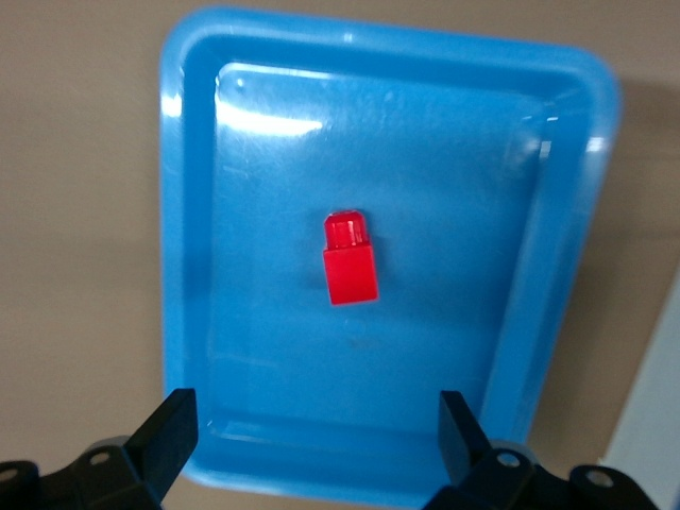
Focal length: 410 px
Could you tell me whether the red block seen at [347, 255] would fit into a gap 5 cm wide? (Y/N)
Y
